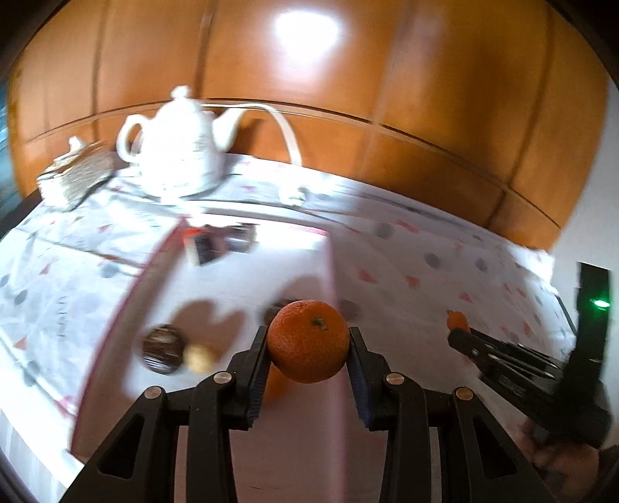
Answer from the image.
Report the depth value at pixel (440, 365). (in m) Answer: That's 0.210 metres.
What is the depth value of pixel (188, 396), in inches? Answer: Close to 2.7 inches.
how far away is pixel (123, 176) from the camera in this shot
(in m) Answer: Roughly 0.385 metres from the viewpoint.
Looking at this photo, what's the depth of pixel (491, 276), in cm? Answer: Its depth is about 36.6 centimetres.
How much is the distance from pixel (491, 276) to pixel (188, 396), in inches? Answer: Around 19.9 inches, point to point.
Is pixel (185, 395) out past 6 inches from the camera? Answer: Nope.
